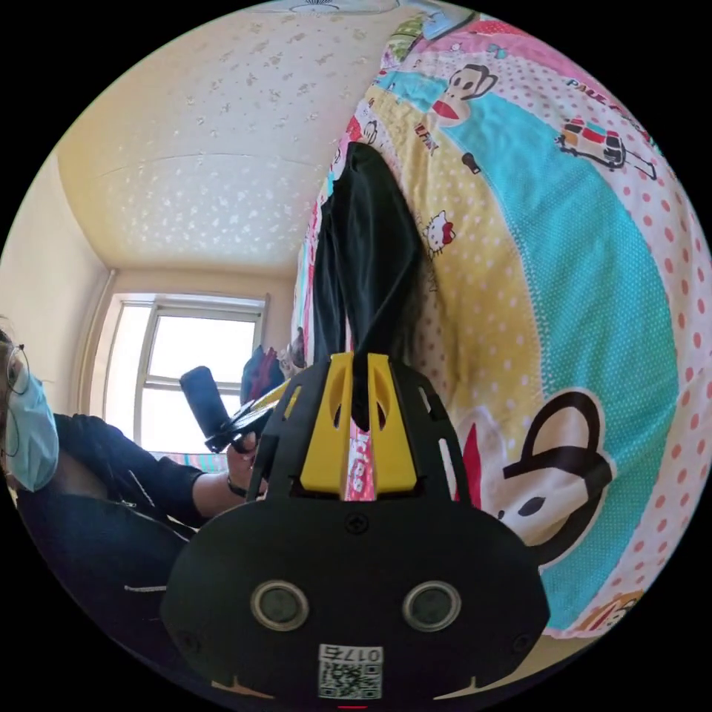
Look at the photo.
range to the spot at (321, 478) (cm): 6
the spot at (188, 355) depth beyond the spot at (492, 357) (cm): 138
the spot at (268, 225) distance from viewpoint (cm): 118
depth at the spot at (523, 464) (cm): 9
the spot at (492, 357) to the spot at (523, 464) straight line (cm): 8
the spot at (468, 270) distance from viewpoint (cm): 15
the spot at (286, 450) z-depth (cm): 7
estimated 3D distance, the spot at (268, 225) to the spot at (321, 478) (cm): 160
